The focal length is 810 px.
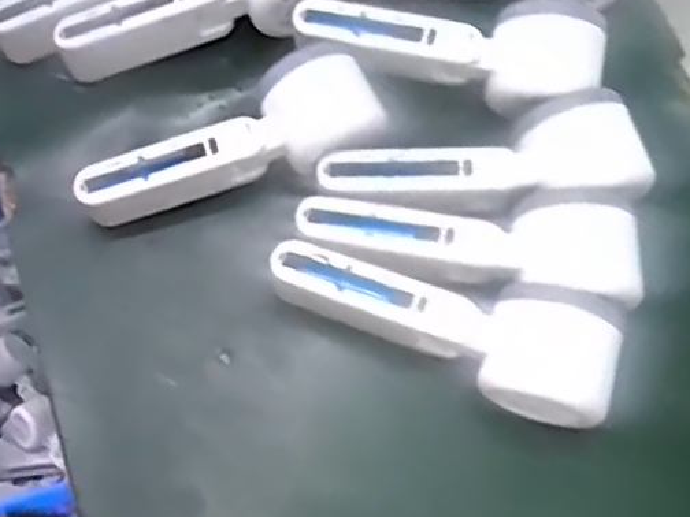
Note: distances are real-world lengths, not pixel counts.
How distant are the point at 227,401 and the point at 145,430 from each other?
0.044 metres

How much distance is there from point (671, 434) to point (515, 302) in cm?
10.6

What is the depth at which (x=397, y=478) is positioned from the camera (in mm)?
417

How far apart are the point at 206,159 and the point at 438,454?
18.9cm

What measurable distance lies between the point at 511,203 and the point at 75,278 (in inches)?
9.13

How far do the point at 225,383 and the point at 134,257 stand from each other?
0.086 m

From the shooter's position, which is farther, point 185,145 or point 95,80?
point 95,80

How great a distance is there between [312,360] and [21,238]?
17.2 centimetres

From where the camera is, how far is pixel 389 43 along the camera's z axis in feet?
1.460

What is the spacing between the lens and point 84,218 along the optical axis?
433mm

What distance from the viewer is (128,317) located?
0.430 meters

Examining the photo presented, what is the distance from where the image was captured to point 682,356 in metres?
0.449

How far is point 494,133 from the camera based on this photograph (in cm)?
45.8

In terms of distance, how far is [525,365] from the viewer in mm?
402

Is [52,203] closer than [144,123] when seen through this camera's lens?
Yes

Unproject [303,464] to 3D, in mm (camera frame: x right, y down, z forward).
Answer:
(-22, 102, 414)

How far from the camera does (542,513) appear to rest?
0.413 meters

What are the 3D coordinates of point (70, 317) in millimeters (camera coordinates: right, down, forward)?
(-147, 32, 424)

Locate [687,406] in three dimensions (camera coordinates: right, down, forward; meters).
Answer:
(0.169, 0.073, 0.441)

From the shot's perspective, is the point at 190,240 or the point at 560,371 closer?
the point at 560,371

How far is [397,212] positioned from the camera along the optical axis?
0.418 m
